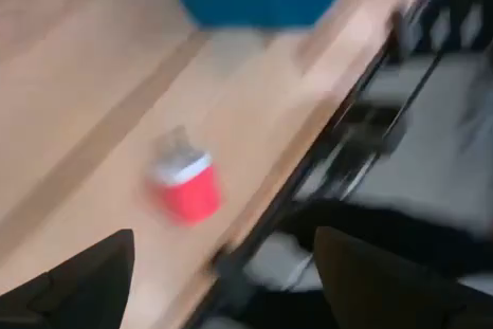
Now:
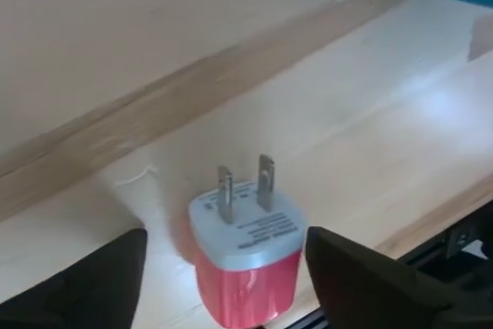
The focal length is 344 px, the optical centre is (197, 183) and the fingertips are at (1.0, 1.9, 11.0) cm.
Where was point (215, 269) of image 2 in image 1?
[171, 187]
